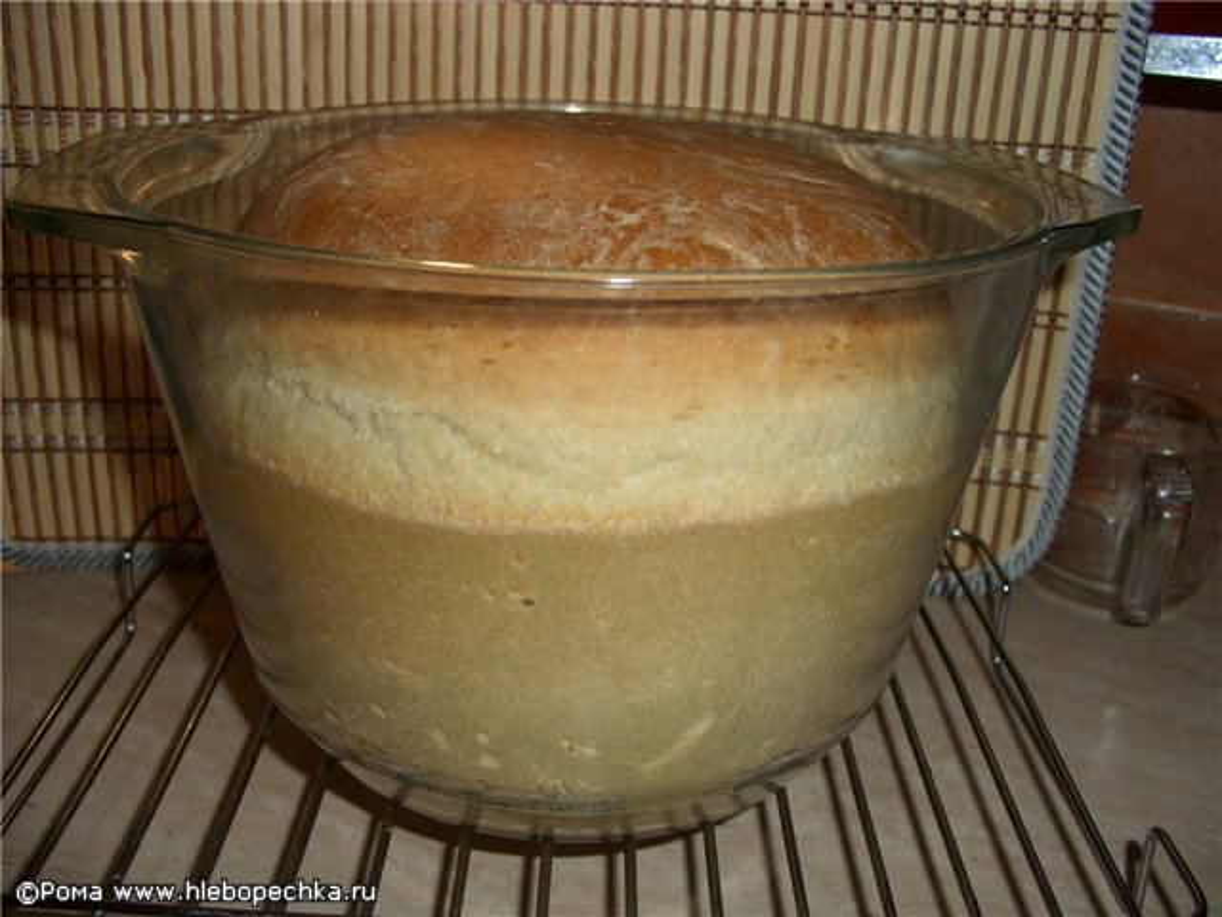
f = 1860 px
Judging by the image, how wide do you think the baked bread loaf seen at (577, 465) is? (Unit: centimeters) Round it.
Somewhere near 18 cm.
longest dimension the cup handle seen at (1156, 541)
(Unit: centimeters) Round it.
Approximately 6 cm.
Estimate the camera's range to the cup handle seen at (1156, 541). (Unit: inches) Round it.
Somewhere near 27 in.
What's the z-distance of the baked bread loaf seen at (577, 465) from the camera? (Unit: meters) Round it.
Maybe 0.42 m.
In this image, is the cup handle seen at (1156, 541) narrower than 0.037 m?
yes
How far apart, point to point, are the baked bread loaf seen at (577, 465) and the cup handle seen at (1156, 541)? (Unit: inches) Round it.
approx 13 in
